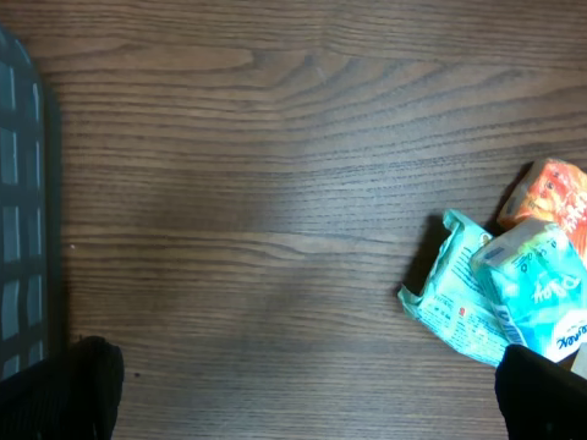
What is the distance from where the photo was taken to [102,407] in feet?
0.31

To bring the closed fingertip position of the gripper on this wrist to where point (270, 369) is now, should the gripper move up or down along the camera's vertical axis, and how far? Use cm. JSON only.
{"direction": "down", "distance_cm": 6.7}

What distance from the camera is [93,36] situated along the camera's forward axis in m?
0.27

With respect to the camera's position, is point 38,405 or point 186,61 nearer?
point 38,405

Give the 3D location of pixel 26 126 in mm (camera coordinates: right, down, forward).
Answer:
(-136, -48, 205)

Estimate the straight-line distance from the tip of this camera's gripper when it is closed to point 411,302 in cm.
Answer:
16.2

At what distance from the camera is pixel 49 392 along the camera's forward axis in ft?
0.24

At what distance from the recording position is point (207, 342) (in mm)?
268

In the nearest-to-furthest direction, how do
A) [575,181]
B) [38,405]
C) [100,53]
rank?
1. [38,405]
2. [575,181]
3. [100,53]

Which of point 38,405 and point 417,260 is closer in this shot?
point 38,405

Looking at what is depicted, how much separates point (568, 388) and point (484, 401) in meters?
0.24

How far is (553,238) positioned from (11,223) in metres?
0.28

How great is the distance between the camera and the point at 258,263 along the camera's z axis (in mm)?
268

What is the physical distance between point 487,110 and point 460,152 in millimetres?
35

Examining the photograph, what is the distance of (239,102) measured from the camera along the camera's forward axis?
268 millimetres

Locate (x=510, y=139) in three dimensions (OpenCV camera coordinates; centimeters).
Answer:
(15.1, -5.6, 27.0)

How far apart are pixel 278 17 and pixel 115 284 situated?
0.687 ft

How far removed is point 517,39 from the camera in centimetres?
27.0

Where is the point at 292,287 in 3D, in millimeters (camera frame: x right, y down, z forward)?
(0, 46, 268)

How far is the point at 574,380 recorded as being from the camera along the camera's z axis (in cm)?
7.2

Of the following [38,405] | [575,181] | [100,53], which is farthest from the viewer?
[100,53]

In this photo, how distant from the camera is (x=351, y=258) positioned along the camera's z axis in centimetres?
26.9

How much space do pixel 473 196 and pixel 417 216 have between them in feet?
0.14

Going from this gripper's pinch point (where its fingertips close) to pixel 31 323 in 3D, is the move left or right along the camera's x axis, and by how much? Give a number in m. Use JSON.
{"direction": "left", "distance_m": 0.137}

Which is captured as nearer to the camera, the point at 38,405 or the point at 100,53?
the point at 38,405

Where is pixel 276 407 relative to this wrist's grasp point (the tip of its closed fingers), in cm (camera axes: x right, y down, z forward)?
(-1.3, 9.3, 17.3)
